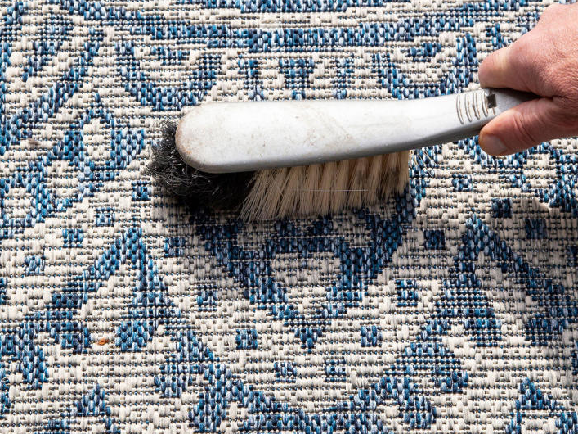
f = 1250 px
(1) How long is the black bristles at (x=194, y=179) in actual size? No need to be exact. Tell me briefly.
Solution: Lengthwise, the black bristles at (x=194, y=179) comes in at around 7 centimeters.
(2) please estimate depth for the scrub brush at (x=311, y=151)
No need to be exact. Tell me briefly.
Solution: From the viewpoint of this photo, the scrub brush at (x=311, y=151) is 79 centimeters away.
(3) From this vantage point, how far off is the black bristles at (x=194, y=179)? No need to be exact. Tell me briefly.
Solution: Along the camera's viewing axis, the black bristles at (x=194, y=179) is 80 centimeters out.
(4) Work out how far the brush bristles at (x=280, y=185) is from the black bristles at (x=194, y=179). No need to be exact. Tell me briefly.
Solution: Between the brush bristles at (x=280, y=185) and the black bristles at (x=194, y=179), the distance is 6 centimeters.
